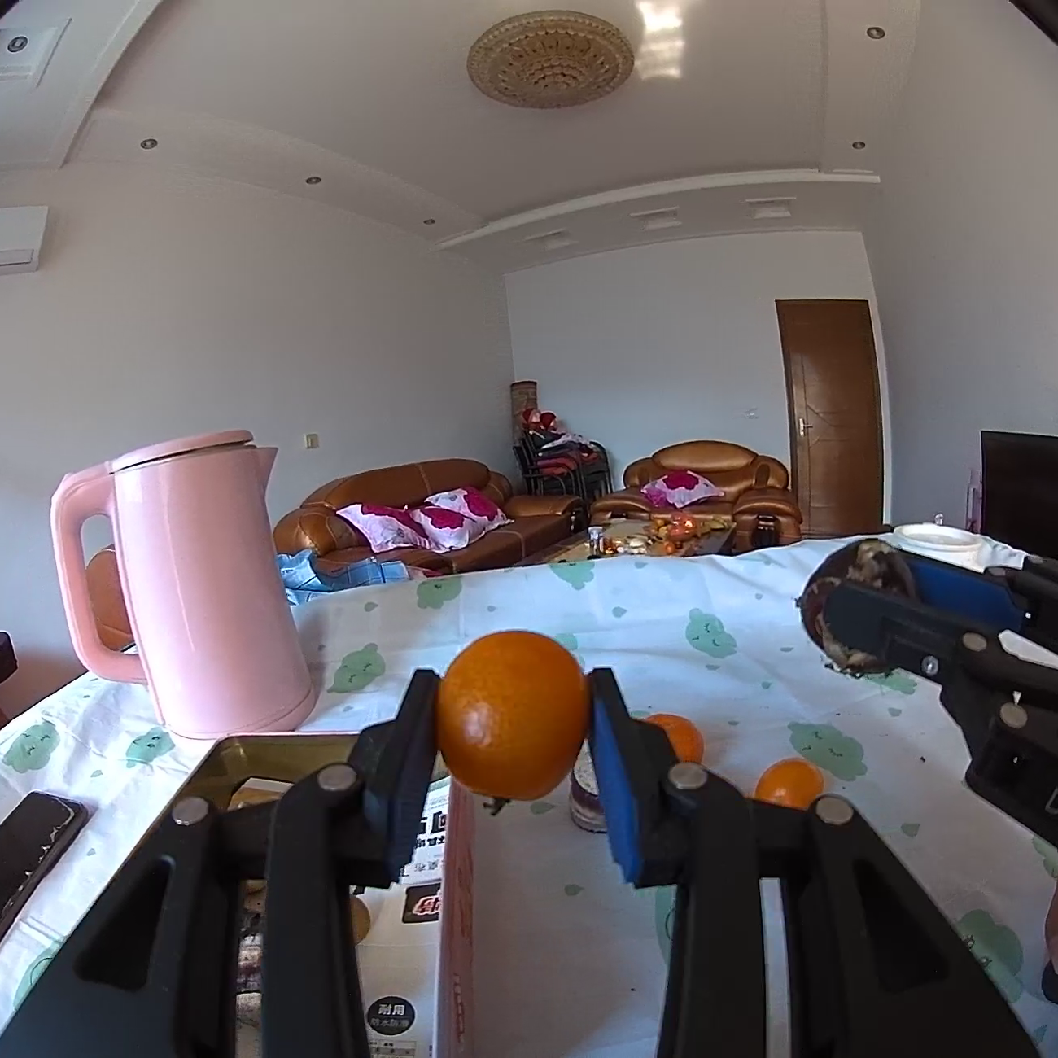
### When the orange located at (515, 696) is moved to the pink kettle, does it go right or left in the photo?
left

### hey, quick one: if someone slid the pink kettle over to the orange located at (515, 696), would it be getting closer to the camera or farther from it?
closer

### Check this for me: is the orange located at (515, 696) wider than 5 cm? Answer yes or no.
no

